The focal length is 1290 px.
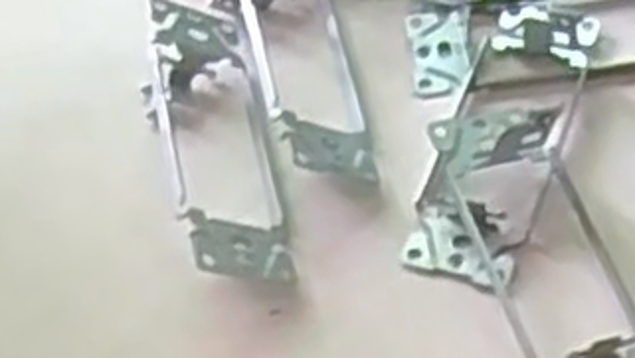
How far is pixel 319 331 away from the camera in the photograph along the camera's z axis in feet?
1.214

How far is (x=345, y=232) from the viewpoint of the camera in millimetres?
388

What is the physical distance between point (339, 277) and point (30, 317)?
8.9 cm

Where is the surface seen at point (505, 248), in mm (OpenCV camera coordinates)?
(55, 20, 376)

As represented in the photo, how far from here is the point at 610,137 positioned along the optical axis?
398 mm

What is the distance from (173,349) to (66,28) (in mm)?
134

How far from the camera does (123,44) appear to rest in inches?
17.34

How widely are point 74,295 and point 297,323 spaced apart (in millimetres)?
67

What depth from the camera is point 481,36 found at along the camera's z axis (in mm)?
421

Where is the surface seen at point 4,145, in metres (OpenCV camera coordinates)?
(-0.099, -0.011, 0.424)

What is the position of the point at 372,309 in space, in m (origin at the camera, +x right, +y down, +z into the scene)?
(0.016, 0.037, 0.372)

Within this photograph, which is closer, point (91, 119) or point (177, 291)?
point (177, 291)

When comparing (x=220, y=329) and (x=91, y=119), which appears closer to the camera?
(x=220, y=329)

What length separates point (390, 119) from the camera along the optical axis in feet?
1.347

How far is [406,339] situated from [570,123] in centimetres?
8.9

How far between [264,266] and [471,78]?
0.310 feet

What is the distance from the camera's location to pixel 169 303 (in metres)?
0.380

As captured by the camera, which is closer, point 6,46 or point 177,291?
point 177,291

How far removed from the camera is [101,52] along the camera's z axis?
440 mm

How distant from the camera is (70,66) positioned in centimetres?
43.9

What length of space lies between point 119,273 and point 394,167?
0.289 feet
